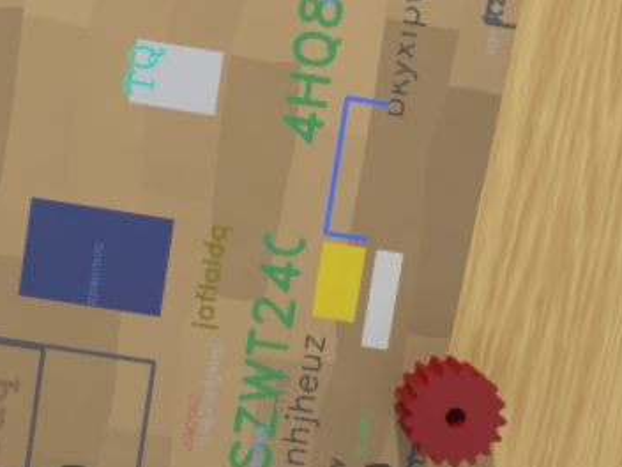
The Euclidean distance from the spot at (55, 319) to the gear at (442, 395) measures 13 centimeters.
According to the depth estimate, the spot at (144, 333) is 23 centimeters from the camera.
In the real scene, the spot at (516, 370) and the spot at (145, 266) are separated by 13 centimeters, point to point.
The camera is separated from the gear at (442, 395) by 22 centimeters.
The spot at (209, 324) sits 24 centimeters from the camera.
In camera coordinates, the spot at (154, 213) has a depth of 23 centimeters.
